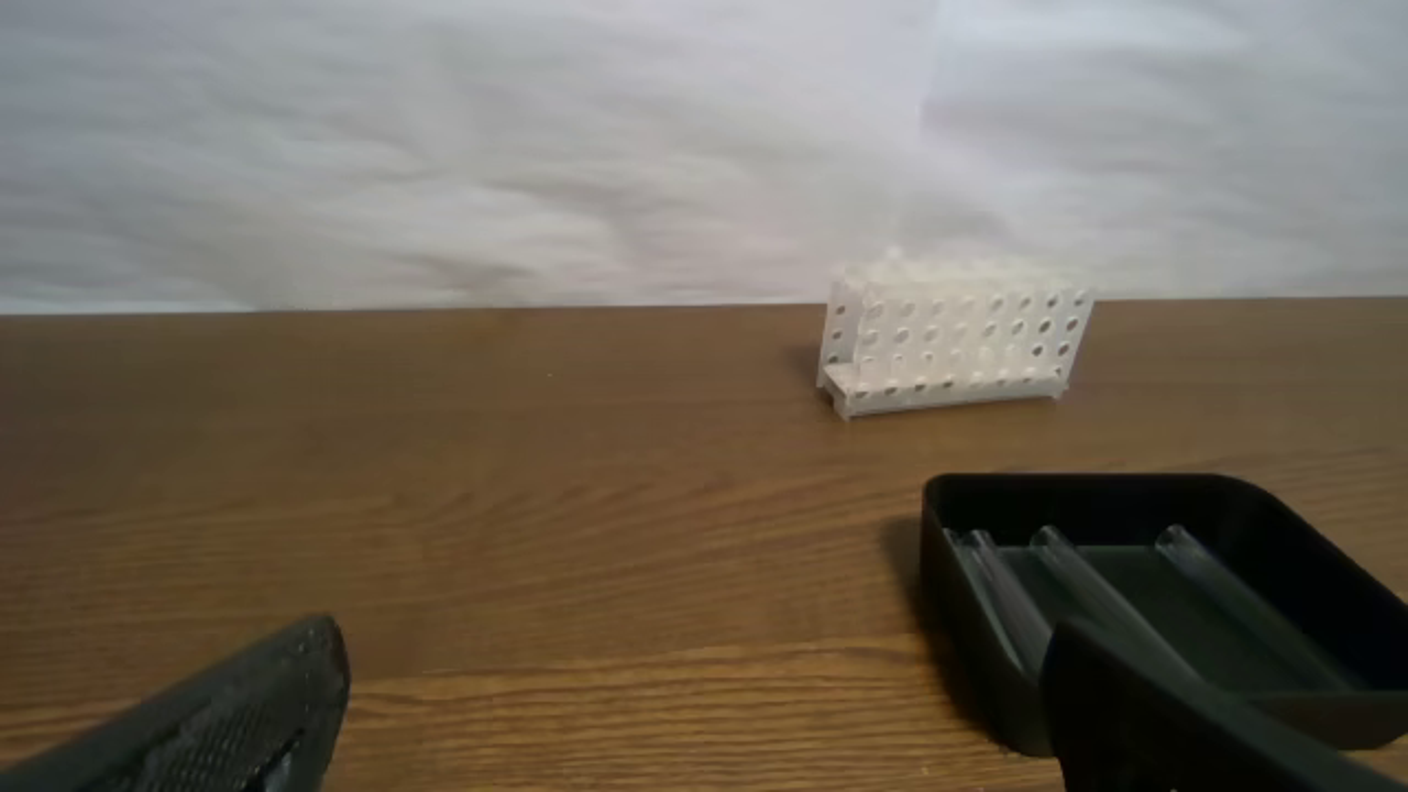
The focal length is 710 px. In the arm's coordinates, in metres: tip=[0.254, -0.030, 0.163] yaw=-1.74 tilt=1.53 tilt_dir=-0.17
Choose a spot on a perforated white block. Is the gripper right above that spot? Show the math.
Perforated white block: pixel (951, 333)
Going straight down, the gripper lands: below the picture
Offset right in the picture ≈ 0.168 m
Offset up in the picture ≈ 0.374 m
Picture right, in the arm's axes = (cos(yaw), sin(yaw)) = (cos(-1.74), sin(-1.74)) = (-0.168, -0.986)
Picture up, in the arm's axes = (-sin(yaw), cos(yaw)) = (0.986, -0.168)
Move = offset right × picture right + offset up × picture up = 0.168 × (-0.168, -0.986) + 0.374 × (0.986, -0.168) = (0.341, -0.228) m
Target = tip + move = (0.254, -0.030) + (0.341, -0.228) = (0.595, -0.258) m
Distance to move = √(0.341² + (-0.228)²) = 0.410 m
Lined up (within 0.02 m)? 0.410 ≥ 0.02, so no
